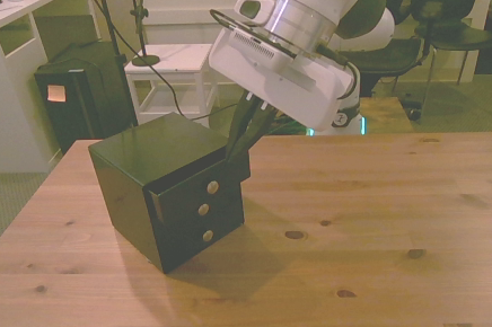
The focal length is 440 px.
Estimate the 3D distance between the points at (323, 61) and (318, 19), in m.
0.050
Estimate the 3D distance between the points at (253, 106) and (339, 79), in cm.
12.4
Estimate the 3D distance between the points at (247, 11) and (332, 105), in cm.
16.7
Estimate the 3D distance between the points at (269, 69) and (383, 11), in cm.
20.3
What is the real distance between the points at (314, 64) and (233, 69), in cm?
11.9
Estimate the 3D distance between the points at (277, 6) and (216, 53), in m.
0.115
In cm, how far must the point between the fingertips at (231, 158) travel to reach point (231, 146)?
2.1
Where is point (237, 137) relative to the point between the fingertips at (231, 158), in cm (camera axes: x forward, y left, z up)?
-1.5, -0.9, 2.9
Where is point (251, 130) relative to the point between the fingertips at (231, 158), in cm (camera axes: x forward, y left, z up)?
-2.7, -2.8, 3.7
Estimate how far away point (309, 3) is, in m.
0.515
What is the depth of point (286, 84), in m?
0.551
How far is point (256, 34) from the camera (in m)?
0.562
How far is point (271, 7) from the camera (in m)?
0.539
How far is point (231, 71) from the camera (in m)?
0.590
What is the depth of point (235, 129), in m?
0.594
